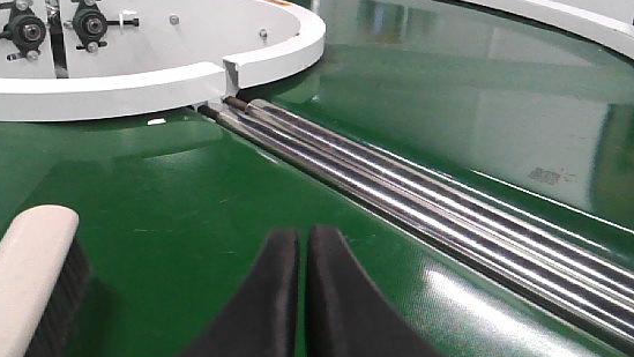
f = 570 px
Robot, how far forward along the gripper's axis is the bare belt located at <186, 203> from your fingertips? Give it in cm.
30.5 cm
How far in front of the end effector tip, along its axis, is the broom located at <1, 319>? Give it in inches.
4.3 in
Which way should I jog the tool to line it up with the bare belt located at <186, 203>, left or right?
Left
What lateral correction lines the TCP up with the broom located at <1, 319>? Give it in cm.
Left: 13.2 cm
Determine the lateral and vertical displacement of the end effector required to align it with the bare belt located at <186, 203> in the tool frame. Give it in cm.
Left: 8.9 cm; down: 15.1 cm
